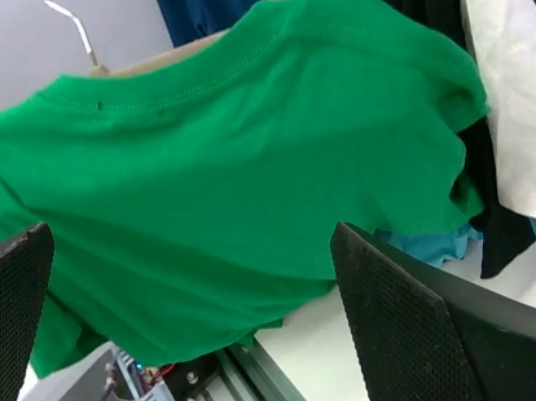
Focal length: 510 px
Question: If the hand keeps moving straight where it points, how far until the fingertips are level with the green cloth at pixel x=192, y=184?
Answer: 11.5 cm

